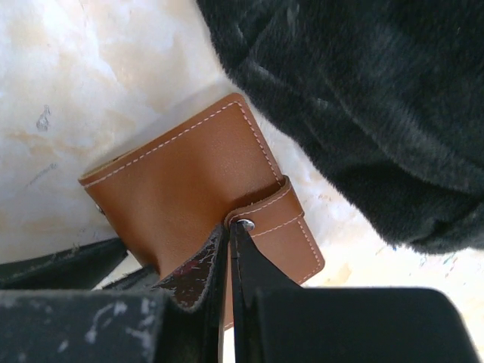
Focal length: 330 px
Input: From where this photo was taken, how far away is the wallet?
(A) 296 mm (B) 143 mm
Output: (B)
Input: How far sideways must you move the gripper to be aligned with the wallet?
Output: Left: 13 mm
